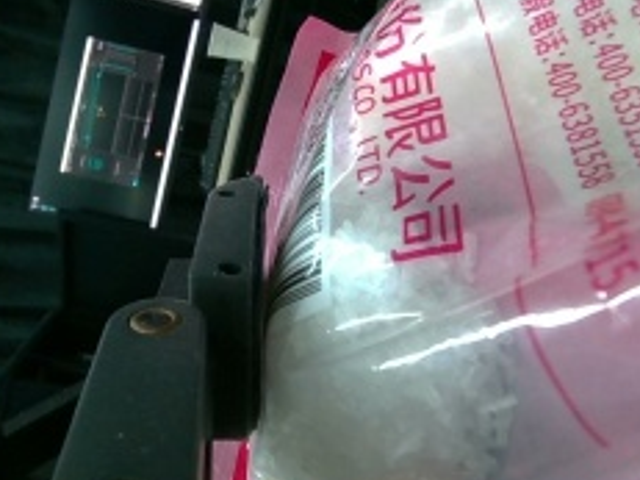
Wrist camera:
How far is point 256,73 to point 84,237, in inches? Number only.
30.4
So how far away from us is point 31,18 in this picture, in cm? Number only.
188.7
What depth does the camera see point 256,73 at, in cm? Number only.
110.4
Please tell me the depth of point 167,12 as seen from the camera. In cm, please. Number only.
152.2
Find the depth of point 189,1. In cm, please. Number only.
154.0
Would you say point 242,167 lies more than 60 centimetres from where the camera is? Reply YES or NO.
YES.
